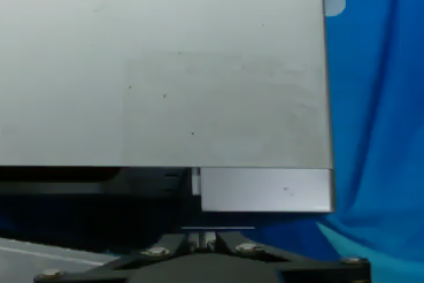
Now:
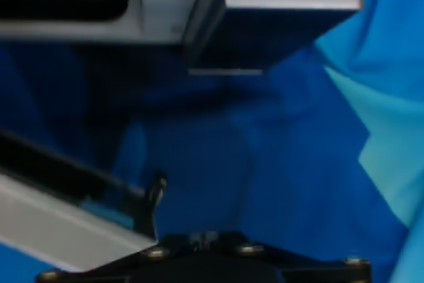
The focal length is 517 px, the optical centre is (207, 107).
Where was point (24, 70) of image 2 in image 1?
[19, 226]
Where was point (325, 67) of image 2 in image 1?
[317, 222]
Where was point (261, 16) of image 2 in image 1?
[237, 214]
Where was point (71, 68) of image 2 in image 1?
[65, 224]
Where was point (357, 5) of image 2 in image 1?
[329, 208]
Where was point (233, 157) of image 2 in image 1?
out of view
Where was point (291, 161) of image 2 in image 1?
out of view
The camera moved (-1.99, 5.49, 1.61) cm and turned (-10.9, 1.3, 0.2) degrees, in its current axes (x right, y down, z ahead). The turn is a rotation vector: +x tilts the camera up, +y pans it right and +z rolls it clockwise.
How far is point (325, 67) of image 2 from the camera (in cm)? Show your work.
Match in image 1: (317, 222)
Lens distortion: small
Without the rotation = (317, 222) rotated by (10.9, -1.3, -0.2) degrees = (303, 121)
Parallax in y = 121 - 67 = 54 px
Pixels from centre = 121 - 107 = 14 px
Depth = (focal length × move down - pixels from centre × move ahead) / parallax = (517 × 5.49 - 14 × 1.61) / 54 = (2838.33 - 22.54) / 54 = 2815.79 / 54 = 52.1 cm
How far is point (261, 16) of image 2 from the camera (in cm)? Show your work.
Match in image 1: (237, 214)
Lens distortion: small
Without the rotation = (237, 214) rotated by (10.9, -1.3, -0.2) degrees = (225, 114)
Parallax in y = 114 - 16 = 98 px
Pixels from centre = 114 - 107 = 7 px
Depth = (focal length × move down - pixels from centre × move ahead) / parallax = (517 × 5.49 - 7 × 1.61) / 98 = (2838.33 - 11.27) / 98 = 2827.06 / 98 = 28.8 cm
